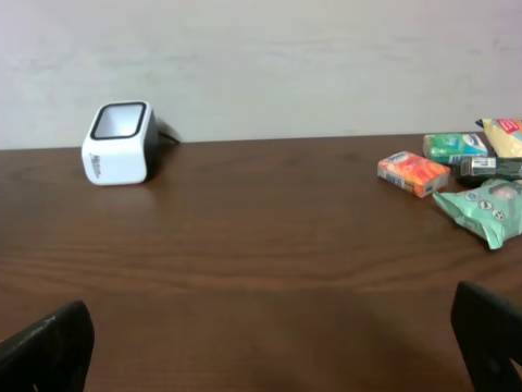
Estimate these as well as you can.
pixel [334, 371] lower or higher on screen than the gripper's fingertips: lower
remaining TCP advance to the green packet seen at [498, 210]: 24.1 cm
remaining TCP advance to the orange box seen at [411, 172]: 33.0 cm
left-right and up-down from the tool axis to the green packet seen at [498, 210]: right by 23.4 cm, down by 8.9 cm
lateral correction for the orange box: right
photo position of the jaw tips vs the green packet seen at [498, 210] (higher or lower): lower
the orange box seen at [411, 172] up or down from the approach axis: down
